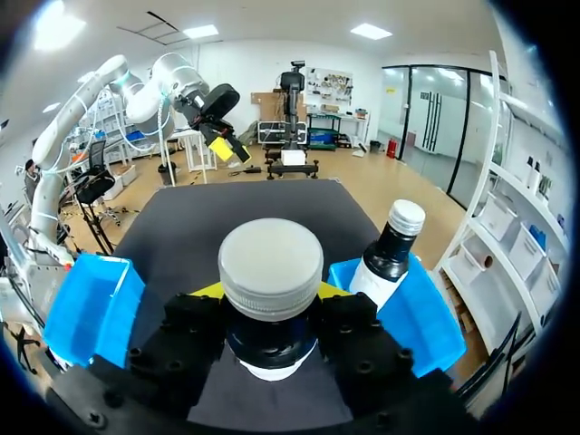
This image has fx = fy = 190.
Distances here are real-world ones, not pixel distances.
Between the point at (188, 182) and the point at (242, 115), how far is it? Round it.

~213 centimeters

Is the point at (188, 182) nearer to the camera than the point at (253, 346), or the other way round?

The point at (253, 346)

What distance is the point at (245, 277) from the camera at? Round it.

~6 centimeters

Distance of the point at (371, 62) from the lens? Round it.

~309 centimeters

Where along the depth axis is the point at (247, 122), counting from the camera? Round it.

~378 centimeters

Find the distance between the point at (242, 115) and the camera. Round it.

~368 centimeters

